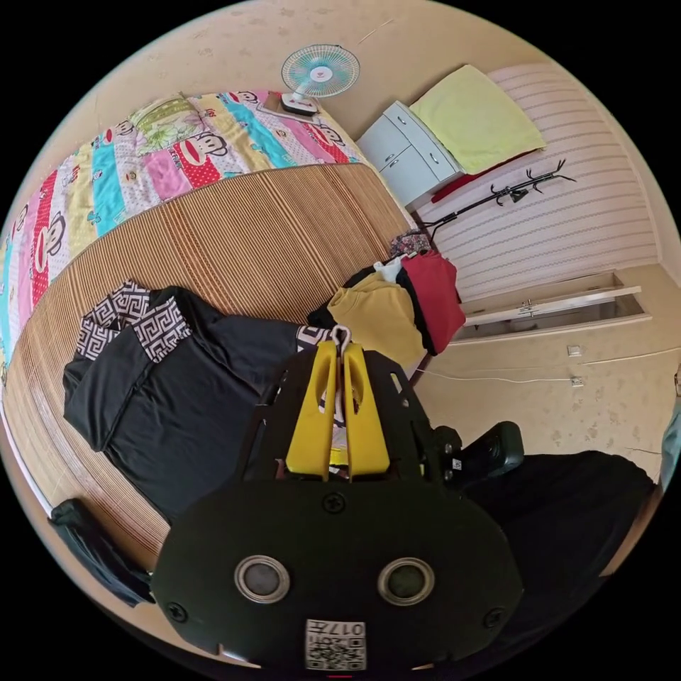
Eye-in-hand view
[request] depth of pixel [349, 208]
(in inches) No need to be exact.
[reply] I'd say 31 inches.
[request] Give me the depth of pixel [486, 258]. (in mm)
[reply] About 1971 millimeters.
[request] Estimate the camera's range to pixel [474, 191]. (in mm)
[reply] Maybe 1451 millimeters.
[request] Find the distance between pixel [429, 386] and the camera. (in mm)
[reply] Somewhere near 1743 millimeters.
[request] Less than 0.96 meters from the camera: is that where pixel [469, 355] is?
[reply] no
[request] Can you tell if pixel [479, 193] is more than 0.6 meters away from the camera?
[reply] yes
